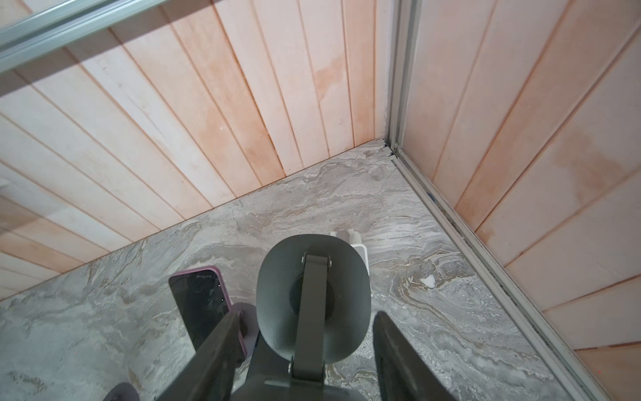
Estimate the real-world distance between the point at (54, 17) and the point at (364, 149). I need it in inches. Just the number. 20
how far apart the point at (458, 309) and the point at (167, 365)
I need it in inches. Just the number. 19
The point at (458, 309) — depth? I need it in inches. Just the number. 13
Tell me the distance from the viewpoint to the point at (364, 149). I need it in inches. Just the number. 21
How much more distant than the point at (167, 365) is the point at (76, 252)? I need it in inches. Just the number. 6
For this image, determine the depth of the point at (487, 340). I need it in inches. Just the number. 12
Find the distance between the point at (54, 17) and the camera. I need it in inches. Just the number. 10
